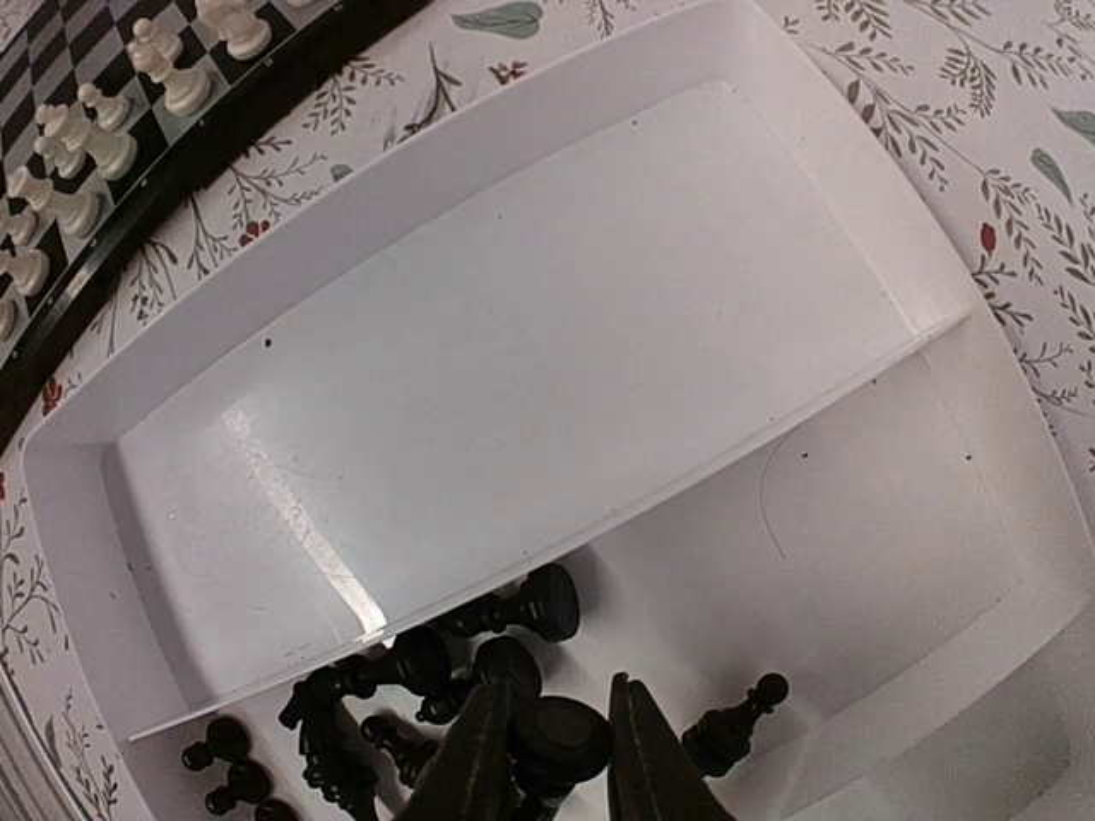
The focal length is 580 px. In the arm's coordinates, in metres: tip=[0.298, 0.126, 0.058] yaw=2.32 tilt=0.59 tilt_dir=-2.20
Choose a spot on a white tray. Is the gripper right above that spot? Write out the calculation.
White tray: at (534, 329)
Where the gripper would land: (558, 704)
Offset right in the picture ≈ -0.010 m
Offset up in the picture ≈ 0.080 m
Picture right, in the arm's axes = (cos(yaw), sin(yaw)) = (cos(2.32), sin(2.32)) = (-0.681, 0.732)
Picture up, in the arm's axes = (-sin(yaw), cos(yaw)) = (-0.732, -0.681)
Move = offset right × picture right + offset up × picture up = -0.010 × (-0.681, 0.732) + 0.080 × (-0.732, -0.681) = (-0.052, -0.062) m
Target = tip + move = (0.298, 0.126) + (-0.052, -0.062) = (0.246, 0.064) m
Distance to move = √((-0.052)² + (-0.062)²) = 0.081 m
Lined up (within 0.02 m)? 0.081 ≥ 0.02, so no
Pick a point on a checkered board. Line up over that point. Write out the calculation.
Checkered board: at (96, 59)
Where the gripper would land: (558, 704)
Offset right in the picture ≈ -0.224 m
Offset up in the picture ≈ 0.237 m
Picture right, in the arm's axes = (cos(yaw), sin(yaw)) = (cos(2.32), sin(2.32)) = (-0.681, 0.732)
Picture up, in the arm's axes = (-sin(yaw), cos(yaw)) = (-0.732, -0.681)
Move = offset right × picture right + offset up × picture up = -0.224 × (-0.681, 0.732) + 0.237 × (-0.732, -0.681) = (-0.021, -0.325) m
Target = tip + move = (0.298, 0.126) + (-0.021, -0.325) = (0.277, -0.199) m
Distance to move = √((-0.021)² + (-0.325)²) = 0.326 m
Lined up already (within 0.02 m)? 0.326 ≥ 0.02, so no
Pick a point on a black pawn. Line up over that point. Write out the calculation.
Black pawn: at (721, 739)
Where the gripper would land: (558, 704)
Offset right in the picture ≈ 0.035 m
Offset up in the picture ≈ -0.026 m
Picture right, in the arm's axes = (cos(yaw), sin(yaw)) = (cos(2.32), sin(2.32)) = (-0.681, 0.732)
Picture up, in the arm's axes = (-sin(yaw), cos(yaw)) = (-0.732, -0.681)
Move = offset right × picture right + offset up × picture up = 0.035 × (-0.681, 0.732) + (-0.026) × (-0.732, -0.681) = (-0.005, 0.043) m
Target = tip + move = (0.298, 0.126) + (-0.005, 0.043) = (0.293, 0.169) m
Distance to move = √((-0.005)² + 0.043²) = 0.043 m
Lined up already (within 0.02 m)? 0.043 ≥ 0.02, so no
